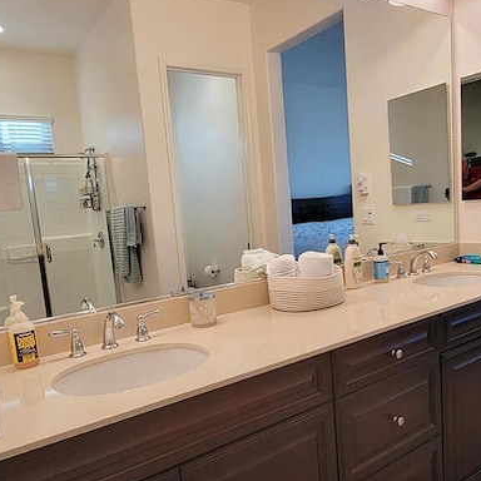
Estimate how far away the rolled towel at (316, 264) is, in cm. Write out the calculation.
Endpoints: (297, 264), (334, 264)
True span ≈ 14.4 cm
Span in the image = 334 - 297 = 37 px
Focal length ≈ 440 px
Depth = focal length × true span / span in the image = 440 × 14.4 / 37 = 171.2 cm
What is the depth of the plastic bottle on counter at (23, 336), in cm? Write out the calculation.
Endpoints: (13, 295), (29, 368)
True span ≈ 21.7 cm
Span in the image = √((29 - 13)² + (368 - 295)²) = 75 px
Depth = focal length × true span / span in the image = 440 × 21.7 / 75 = 127.3 cm
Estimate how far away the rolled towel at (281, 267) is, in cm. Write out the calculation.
Endpoints: (266, 265), (296, 265)
True span ≈ 12.1 cm
Span in the image = 296 - 266 = 30 px
Depth = focal length × true span / span in the image = 440 × 12.1 / 30 = 177.5 cm
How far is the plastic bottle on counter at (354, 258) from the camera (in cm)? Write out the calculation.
Endpoints: (352, 234), (353, 288)
True span ≈ 24.9 cm
Span in the image = √((353 - 352)² + (288 - 234)²) = 54 px
Depth = focal length × true span / span in the image = 440 × 24.9 / 54 = 202.9 cm
